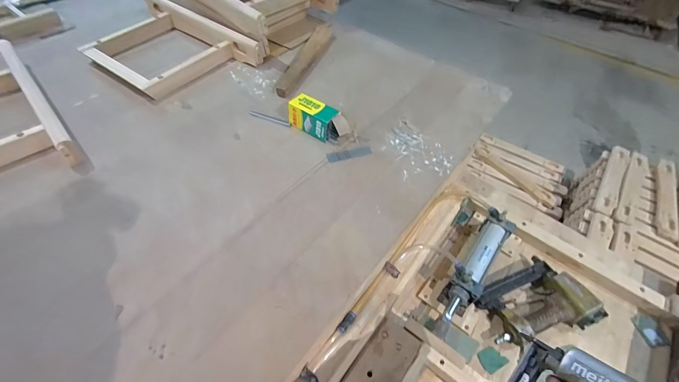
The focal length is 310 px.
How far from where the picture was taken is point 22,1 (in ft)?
5.018

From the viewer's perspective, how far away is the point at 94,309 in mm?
489

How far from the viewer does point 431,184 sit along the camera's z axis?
68.0 centimetres

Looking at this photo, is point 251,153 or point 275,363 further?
point 251,153

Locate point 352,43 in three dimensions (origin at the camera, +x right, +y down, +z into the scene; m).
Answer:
(0.043, -0.483, 1.016)

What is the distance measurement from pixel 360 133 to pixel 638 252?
46.65 inches

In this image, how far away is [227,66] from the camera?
2.993 feet

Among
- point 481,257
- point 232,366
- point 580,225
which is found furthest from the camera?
point 580,225

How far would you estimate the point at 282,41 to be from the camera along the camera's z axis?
1009 mm

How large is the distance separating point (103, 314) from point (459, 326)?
645 mm

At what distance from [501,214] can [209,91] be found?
2.651ft

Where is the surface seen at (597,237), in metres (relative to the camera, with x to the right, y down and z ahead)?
(1.009, 0.183, 1.215)

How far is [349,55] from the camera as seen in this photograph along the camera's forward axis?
97.8 centimetres

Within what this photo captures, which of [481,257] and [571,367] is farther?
[481,257]

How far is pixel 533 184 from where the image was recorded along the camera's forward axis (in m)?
1.557

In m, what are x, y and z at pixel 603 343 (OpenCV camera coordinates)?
(0.535, 0.310, 0.631)

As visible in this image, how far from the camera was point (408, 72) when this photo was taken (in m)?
0.926

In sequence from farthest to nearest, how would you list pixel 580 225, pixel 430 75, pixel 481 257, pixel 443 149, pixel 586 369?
pixel 580 225, pixel 430 75, pixel 443 149, pixel 481 257, pixel 586 369

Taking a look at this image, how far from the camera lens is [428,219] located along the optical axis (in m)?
0.704

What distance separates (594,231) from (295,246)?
1.273 m

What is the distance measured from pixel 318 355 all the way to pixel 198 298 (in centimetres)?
22.1

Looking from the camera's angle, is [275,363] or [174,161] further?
[174,161]

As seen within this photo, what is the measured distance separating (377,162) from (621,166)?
1.394 meters
